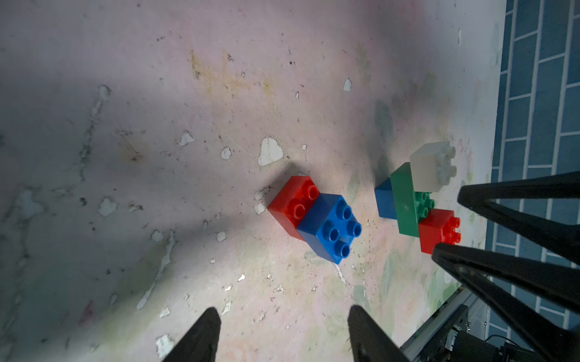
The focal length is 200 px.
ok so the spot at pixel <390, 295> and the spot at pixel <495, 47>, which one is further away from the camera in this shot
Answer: spot at pixel <495, 47>
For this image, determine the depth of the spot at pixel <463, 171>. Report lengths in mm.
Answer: 370
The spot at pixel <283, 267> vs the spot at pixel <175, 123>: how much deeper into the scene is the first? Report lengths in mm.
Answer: 48
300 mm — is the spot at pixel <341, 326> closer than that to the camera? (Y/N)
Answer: Y
